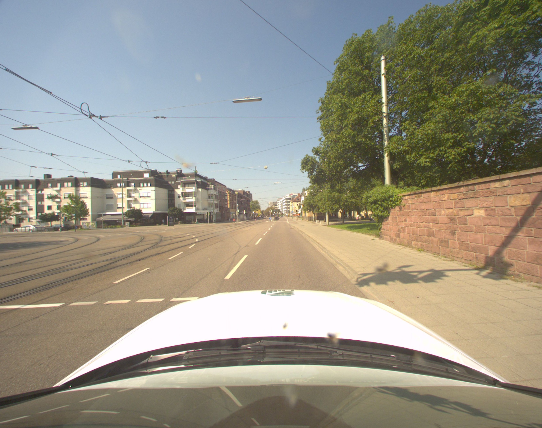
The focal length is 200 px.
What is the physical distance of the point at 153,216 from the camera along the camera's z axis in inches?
2081

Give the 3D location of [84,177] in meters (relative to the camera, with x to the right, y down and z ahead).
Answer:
(-46.78, -8.54, 49.94)

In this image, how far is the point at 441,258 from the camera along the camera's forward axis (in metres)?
5.76

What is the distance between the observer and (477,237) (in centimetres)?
492

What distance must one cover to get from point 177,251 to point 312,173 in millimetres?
11861

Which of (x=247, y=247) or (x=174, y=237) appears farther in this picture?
(x=174, y=237)

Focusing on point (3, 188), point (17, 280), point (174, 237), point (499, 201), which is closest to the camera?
point (499, 201)

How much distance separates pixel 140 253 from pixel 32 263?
3.63 metres

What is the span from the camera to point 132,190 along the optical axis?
53.1m

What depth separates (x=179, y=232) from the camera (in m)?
23.0

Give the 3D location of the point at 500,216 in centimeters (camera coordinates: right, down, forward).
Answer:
(488, 7, 439)

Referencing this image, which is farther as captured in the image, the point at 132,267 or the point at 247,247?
the point at 247,247

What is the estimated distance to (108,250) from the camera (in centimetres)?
1107

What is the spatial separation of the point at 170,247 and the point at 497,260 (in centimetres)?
1273

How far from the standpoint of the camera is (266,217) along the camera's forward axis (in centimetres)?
5583

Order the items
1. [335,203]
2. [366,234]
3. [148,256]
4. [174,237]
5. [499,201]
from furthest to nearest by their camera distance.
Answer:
[335,203]
[174,237]
[366,234]
[148,256]
[499,201]

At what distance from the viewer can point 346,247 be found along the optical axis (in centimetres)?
832

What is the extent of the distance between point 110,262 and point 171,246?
3925mm

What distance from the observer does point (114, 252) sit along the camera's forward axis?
33.1 ft

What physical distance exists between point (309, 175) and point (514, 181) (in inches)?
525

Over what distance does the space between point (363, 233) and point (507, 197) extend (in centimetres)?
838

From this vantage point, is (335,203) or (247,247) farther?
(335,203)

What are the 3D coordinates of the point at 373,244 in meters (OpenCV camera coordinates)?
(4.13, 1.31, 8.48)
